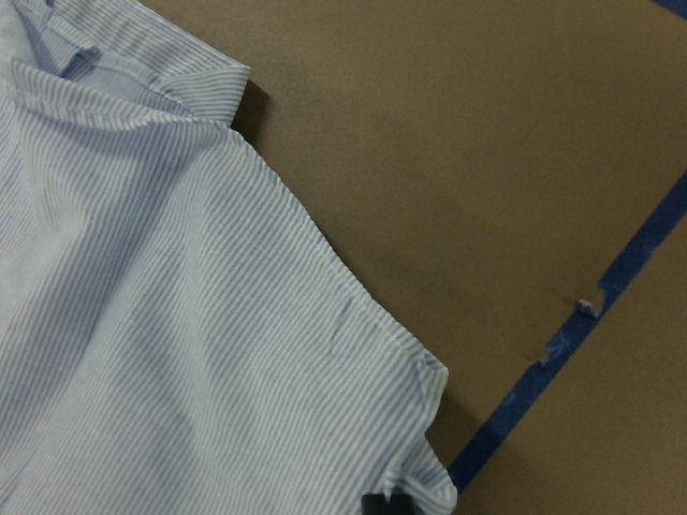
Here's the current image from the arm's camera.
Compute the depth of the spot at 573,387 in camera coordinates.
8.0 in
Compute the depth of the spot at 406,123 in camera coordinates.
9.1 in
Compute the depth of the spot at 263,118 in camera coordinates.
9.7 in
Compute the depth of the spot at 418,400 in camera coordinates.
6.6 in
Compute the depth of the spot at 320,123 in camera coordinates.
9.4 in
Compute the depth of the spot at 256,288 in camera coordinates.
8.0 in
